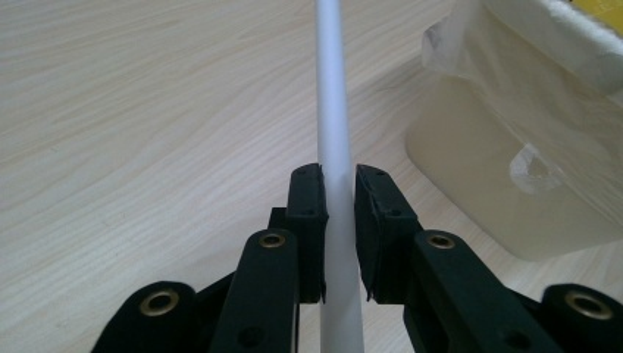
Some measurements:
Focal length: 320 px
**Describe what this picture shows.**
A black two-fingered gripper holds a long white rod above a pale wood-grain surface, beside a whitish bin with a translucent plastic liner.

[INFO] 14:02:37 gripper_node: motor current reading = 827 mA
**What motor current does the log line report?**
827 mA

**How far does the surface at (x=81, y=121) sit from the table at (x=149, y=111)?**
0.051m

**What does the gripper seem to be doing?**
Holding or picking up a white rod

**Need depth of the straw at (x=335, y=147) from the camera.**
0.116m

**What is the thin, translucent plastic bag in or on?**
The whitish bin on the right

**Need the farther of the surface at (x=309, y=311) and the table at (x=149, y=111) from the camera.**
The table at (x=149, y=111)

